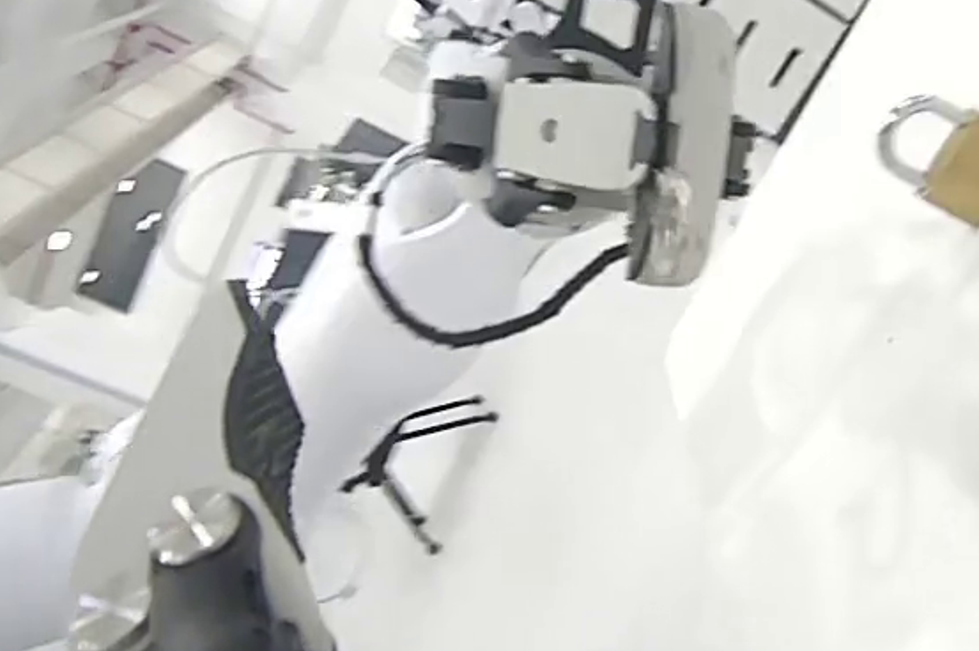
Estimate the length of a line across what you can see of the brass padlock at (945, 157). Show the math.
Real size: about 4.0 cm
Opposite edges: (922, 196), (973, 111)
Size in the image = sqrt((973 - 922)^2 + (196 - 111)^2) = 99 px
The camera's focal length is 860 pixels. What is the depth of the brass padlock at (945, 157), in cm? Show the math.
Depth = focal length * real size / size in the image = 860 * 4.0 / 99 = 34.7 cm
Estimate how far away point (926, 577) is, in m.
0.310
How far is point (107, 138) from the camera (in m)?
5.009
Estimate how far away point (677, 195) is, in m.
0.177
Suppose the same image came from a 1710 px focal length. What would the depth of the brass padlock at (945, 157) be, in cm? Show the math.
Depth = focal length * real size / size in the image = 1710 * 4.0 / 99 = 69.1 cm
